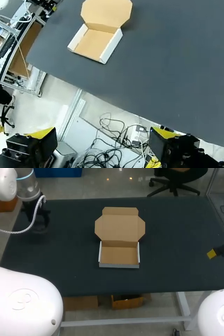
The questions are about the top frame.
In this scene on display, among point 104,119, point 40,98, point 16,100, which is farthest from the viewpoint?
point 16,100

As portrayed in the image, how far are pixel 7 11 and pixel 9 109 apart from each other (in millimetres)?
2205

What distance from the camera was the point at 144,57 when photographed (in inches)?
16.26

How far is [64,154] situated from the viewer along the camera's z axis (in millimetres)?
938

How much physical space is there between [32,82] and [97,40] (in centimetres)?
143.8

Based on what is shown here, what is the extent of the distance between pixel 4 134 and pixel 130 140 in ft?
8.535

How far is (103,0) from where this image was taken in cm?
45.6

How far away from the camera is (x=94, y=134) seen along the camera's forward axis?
3.583ft

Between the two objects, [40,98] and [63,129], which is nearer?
[63,129]

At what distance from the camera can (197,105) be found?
0.993 feet

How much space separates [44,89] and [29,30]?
0.876 metres

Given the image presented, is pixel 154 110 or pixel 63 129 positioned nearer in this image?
pixel 154 110

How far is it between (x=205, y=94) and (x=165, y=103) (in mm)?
132

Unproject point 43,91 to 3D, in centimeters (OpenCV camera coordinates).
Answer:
(-99.5, 11.1, 164.8)

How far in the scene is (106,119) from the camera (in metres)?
1.158

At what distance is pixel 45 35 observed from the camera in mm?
737

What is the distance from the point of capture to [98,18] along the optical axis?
0.491m

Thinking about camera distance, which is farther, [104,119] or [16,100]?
[16,100]

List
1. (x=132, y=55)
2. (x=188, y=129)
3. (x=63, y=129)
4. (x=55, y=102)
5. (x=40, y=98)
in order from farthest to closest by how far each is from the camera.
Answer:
(x=40, y=98) > (x=55, y=102) > (x=63, y=129) > (x=132, y=55) > (x=188, y=129)

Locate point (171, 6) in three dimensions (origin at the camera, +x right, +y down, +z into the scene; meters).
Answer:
(0.264, -0.338, 0.436)

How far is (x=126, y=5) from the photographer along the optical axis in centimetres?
40.6

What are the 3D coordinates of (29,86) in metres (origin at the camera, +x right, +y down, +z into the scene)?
(-1.132, 0.038, 1.495)

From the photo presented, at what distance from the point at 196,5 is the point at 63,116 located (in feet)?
5.072
